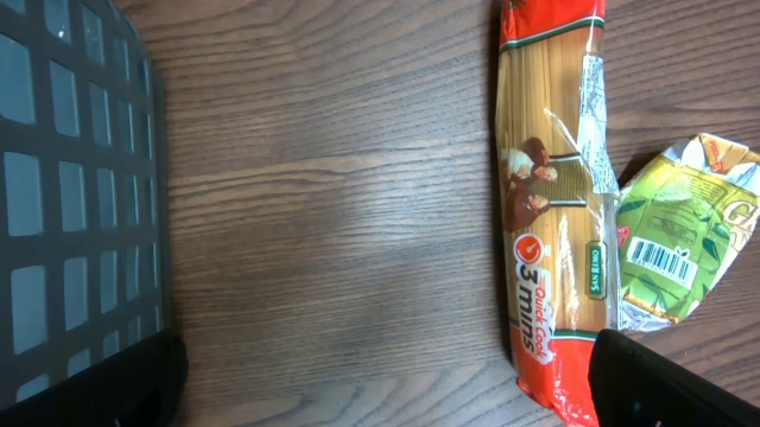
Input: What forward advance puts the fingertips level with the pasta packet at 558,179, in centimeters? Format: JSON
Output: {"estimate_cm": 13.8}
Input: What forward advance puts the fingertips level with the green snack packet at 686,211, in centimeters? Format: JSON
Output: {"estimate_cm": 14.1}
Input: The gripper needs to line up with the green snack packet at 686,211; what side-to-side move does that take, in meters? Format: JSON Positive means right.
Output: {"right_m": 0.189}
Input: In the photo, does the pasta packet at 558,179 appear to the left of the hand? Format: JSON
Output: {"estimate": false}
